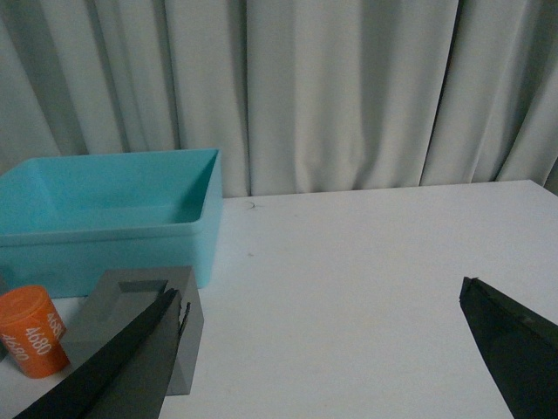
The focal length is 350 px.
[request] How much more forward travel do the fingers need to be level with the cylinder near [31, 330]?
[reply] Approximately 13.7 cm
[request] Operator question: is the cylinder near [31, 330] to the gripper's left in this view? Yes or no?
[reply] Yes
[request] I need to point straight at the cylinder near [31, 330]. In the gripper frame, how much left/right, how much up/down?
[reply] Left by 22.9 cm, down by 17.4 cm
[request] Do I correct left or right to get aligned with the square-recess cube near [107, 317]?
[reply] Left
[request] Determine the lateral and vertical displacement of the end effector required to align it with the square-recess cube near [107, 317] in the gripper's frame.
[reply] Left by 16.0 cm, down by 16.1 cm
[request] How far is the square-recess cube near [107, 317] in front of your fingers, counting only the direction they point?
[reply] Approximately 14.0 cm
